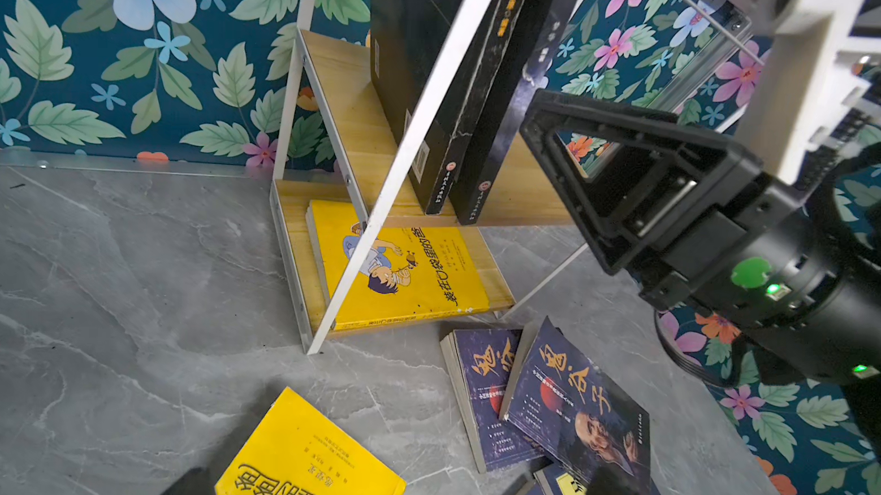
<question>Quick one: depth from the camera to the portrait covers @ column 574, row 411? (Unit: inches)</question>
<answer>18.5 in</answer>
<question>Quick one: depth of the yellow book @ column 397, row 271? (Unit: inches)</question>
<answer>17.4 in</answer>
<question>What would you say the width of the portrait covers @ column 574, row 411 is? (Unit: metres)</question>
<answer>0.220 m</answer>
